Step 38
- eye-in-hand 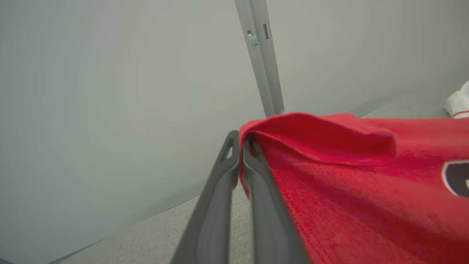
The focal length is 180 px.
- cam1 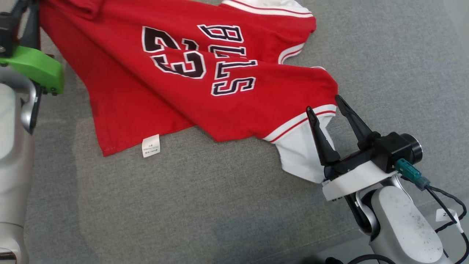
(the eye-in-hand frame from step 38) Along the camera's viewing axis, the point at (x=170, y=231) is 229 millimeters out.
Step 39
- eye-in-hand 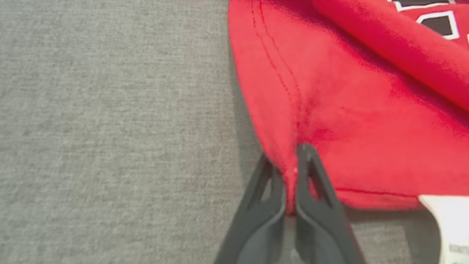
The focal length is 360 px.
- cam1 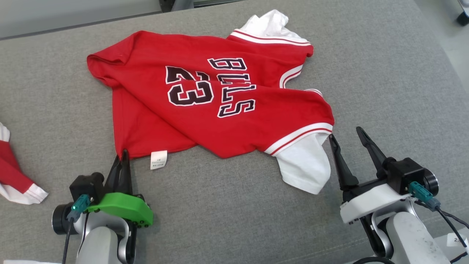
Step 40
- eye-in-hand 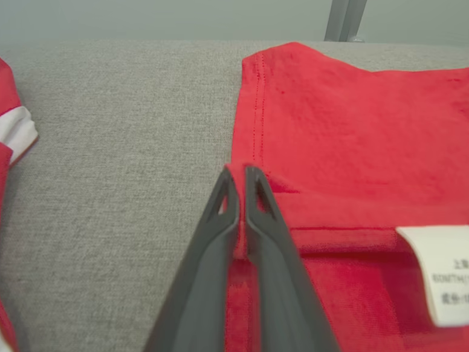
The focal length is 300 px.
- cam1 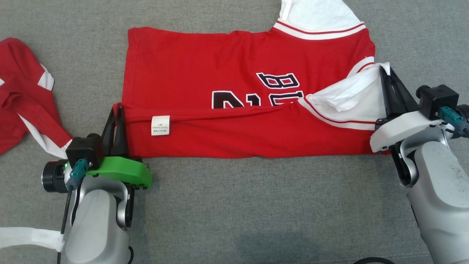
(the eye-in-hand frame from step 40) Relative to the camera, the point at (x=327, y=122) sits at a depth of 170 millimeters.
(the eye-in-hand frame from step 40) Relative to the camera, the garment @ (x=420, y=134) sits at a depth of 165 millimeters.
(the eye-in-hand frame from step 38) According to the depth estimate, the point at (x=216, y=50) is 313 millimeters from the camera.
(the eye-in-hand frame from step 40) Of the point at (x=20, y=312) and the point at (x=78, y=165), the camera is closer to the point at (x=20, y=312).
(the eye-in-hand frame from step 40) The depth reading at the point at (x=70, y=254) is 122 millimeters.
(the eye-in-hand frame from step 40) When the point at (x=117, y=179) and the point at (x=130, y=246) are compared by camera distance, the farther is the point at (x=117, y=179).
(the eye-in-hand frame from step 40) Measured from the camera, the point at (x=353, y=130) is 166 millimeters away.
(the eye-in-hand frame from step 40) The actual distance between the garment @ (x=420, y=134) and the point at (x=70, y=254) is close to 186 millimeters.
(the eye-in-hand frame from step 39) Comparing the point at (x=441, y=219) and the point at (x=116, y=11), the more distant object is the point at (x=116, y=11).
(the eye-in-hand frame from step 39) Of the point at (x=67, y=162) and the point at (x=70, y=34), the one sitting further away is the point at (x=70, y=34).
